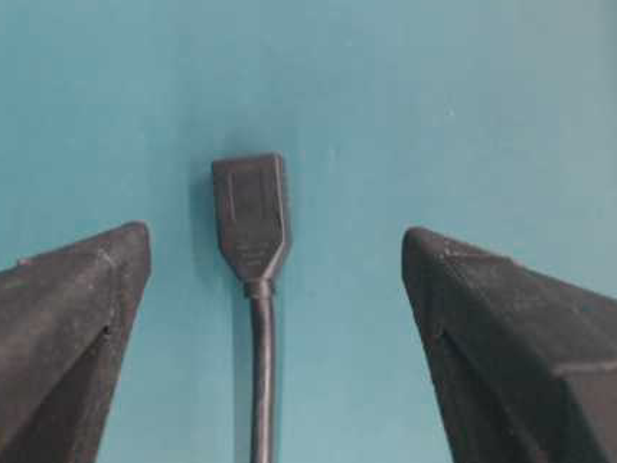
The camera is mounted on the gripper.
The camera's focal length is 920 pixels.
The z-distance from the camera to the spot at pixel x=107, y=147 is 23.4 cm.
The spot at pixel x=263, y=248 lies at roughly 22.2 cm from the camera.
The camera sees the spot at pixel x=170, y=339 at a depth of 23.2 cm.
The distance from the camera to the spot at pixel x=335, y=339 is 23.2 cm.
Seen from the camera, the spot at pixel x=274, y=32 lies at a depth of 23.6 cm.
